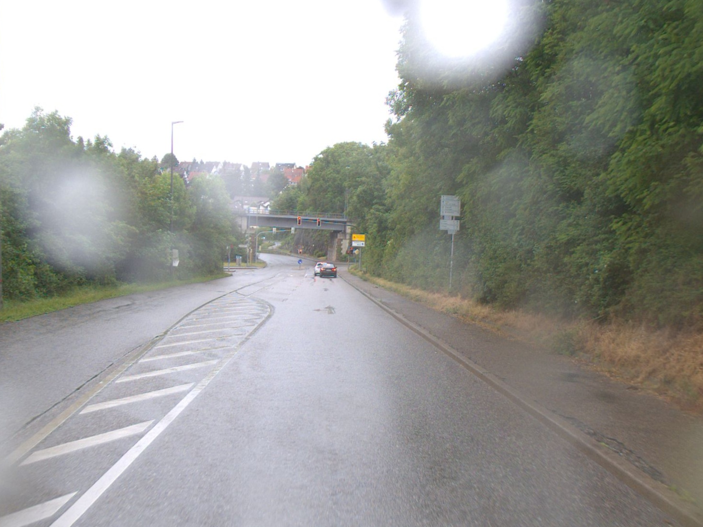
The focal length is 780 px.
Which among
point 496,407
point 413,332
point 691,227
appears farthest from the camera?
point 413,332

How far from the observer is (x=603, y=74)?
13730 mm

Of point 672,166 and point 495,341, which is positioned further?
point 495,341

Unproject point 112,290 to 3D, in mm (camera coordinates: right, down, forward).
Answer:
(-10538, 1131, 33963)

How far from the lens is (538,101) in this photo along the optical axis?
19.0 metres

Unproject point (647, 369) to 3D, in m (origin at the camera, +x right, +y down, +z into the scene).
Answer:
(4.17, 1.43, 10.99)

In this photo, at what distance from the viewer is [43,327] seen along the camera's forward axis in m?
17.8

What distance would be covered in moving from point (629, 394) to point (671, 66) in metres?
4.60

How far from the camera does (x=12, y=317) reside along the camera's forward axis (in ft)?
65.0

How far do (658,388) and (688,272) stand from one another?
5.98ft

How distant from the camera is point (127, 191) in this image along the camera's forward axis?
4335cm

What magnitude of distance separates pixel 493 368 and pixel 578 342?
378 cm

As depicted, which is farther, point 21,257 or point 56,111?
point 56,111

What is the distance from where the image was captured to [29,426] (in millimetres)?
7251

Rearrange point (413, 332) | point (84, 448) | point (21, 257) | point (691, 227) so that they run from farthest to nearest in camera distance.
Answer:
point (21, 257) > point (413, 332) > point (691, 227) > point (84, 448)

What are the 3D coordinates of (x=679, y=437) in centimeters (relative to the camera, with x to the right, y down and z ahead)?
(293, 148, 698)

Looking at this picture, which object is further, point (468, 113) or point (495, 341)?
point (468, 113)

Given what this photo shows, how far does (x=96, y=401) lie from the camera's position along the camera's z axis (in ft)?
28.4

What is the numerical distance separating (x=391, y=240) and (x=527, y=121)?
44.6 m

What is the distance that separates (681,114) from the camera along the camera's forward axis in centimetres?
1133

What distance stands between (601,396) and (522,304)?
8882 millimetres

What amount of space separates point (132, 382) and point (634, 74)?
8.73m

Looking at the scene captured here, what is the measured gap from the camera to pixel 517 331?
18345 mm
